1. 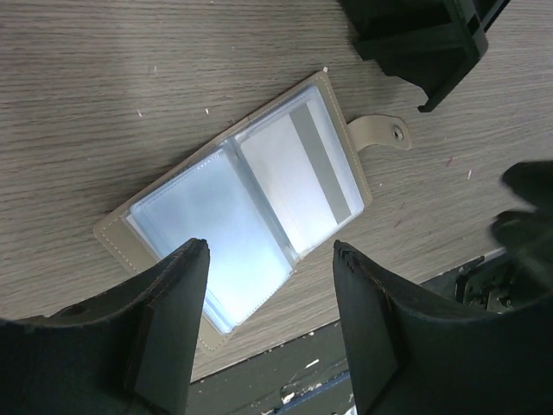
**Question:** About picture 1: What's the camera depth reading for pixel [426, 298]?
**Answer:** about 8.3 cm

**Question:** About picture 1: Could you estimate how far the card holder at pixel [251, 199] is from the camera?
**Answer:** about 19.7 cm

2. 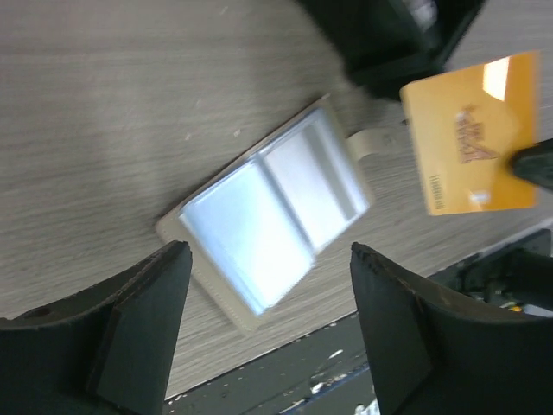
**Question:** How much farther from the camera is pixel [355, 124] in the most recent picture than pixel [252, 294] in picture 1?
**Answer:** 7.4 cm

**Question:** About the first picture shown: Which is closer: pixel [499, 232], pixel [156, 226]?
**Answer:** pixel [499, 232]

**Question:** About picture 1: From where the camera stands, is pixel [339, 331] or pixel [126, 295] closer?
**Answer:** pixel [126, 295]

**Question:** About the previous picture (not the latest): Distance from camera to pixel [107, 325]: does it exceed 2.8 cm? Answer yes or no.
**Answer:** yes

